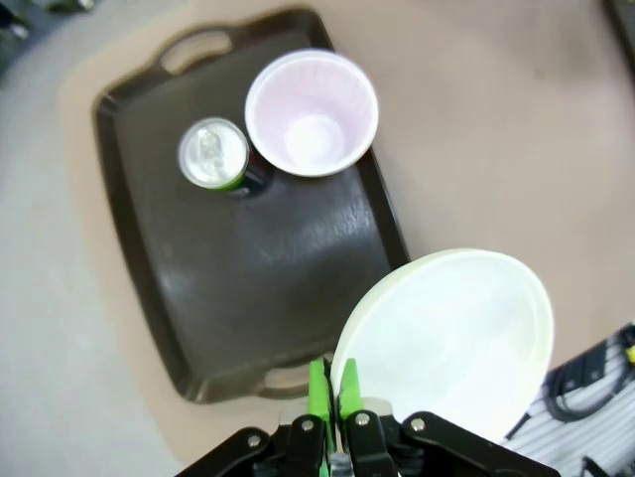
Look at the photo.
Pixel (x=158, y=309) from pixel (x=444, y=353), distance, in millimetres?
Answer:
Around 330 mm.
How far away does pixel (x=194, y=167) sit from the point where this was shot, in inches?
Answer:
Looks like 10.0 in.
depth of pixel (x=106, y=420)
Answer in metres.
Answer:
Around 0.685 m.
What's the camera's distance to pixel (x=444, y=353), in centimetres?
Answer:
Roughly 15.1 cm.
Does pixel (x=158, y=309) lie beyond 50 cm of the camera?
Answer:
no
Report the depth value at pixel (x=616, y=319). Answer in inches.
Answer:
Depth: 14.0 in.
